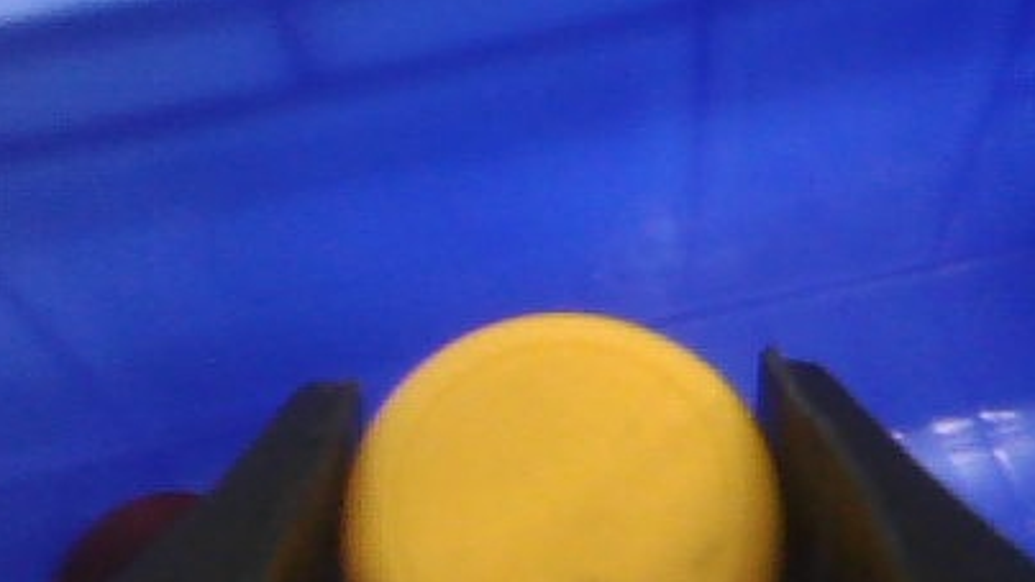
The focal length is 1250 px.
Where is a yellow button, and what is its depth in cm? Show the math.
Location: (562, 521)
Opposite edges: (347, 538), (780, 538)
Apparent size = 780 − 347 = 433 px
Physical size ≈ 3.5 cm
Depth = focal length × physical size / apparent size = 1250 × 3.5 / 433 = 10.1 cm
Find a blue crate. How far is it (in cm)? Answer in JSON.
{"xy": [938, 80], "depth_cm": 25.5}
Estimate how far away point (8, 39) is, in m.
0.200
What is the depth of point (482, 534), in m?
0.099
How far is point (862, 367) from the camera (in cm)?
31.9
